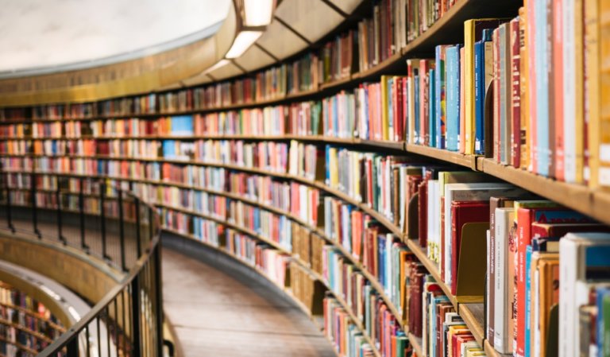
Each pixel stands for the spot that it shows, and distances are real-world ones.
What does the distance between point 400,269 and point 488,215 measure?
91 cm

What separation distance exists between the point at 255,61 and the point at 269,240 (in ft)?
5.21

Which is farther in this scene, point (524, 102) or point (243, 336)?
point (243, 336)

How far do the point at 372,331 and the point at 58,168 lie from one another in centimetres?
869

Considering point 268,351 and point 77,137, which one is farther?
point 77,137

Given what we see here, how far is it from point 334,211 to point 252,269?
9.90ft

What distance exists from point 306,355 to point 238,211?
2.25m

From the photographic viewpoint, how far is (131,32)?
1099 centimetres

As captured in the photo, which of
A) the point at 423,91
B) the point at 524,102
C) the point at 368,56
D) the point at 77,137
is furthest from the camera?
the point at 77,137

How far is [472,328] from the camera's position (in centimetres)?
153

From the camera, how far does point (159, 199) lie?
834 cm

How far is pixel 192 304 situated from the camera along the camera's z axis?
5.79 m

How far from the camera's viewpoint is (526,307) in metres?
1.18

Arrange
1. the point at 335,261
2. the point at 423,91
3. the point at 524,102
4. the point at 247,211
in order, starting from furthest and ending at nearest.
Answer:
the point at 247,211
the point at 335,261
the point at 423,91
the point at 524,102

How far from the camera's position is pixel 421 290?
228 centimetres

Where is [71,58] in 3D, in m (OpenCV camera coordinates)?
(-4.52, -2.32, 12.05)

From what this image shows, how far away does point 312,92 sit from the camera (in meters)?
4.45

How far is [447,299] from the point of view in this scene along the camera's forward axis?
200cm

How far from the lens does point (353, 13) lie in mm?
3346

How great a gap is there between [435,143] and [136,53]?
868cm

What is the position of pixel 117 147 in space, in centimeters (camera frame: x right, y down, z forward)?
(-277, -46, 921)

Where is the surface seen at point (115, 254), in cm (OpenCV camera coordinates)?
(-216, 87, 710)

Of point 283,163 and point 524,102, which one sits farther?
point 283,163
